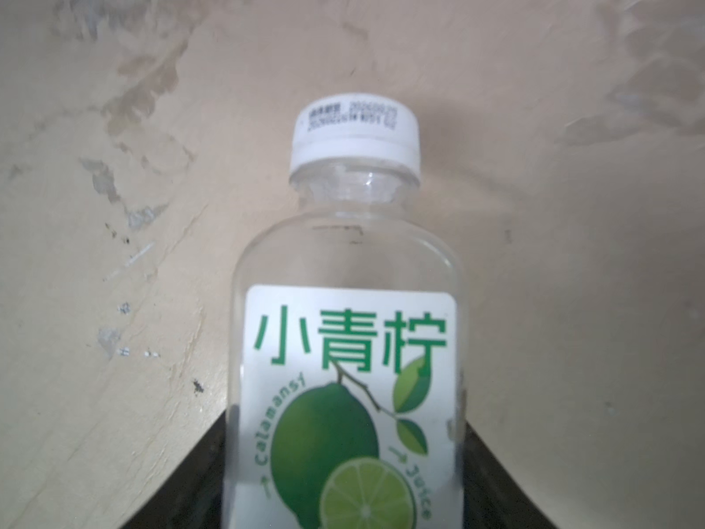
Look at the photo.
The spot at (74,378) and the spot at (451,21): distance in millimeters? 285
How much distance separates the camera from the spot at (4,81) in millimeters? 198
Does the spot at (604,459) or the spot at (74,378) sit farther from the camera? spot at (74,378)
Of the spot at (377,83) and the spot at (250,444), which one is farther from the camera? spot at (377,83)
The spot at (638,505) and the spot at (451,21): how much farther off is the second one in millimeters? 31
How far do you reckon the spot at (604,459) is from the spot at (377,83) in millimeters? 198
